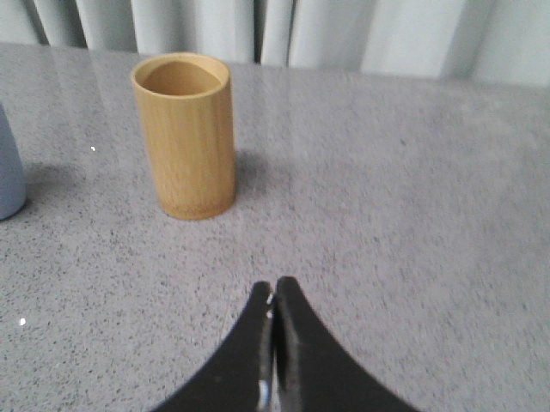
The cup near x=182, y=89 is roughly 2.9 inches across.
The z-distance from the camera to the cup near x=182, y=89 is 15.3 inches.
